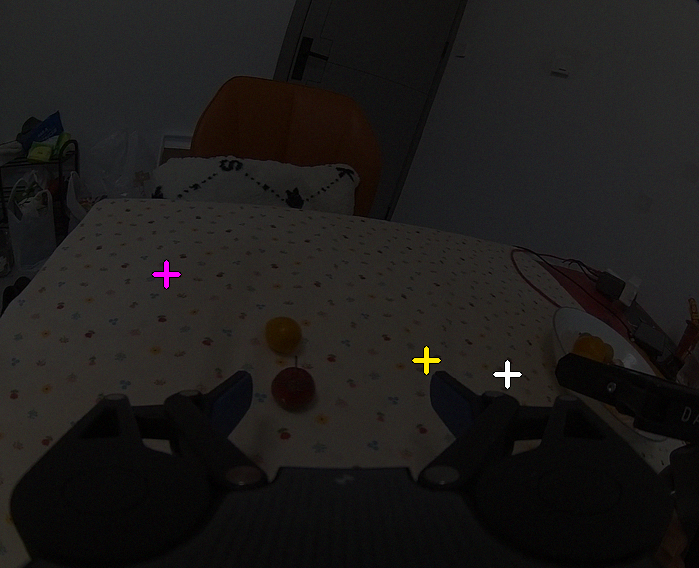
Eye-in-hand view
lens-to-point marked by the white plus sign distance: 27.4 cm
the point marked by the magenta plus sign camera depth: 25.5 cm
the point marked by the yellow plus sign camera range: 26.0 cm
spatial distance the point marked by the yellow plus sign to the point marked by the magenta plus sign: 22.6 cm
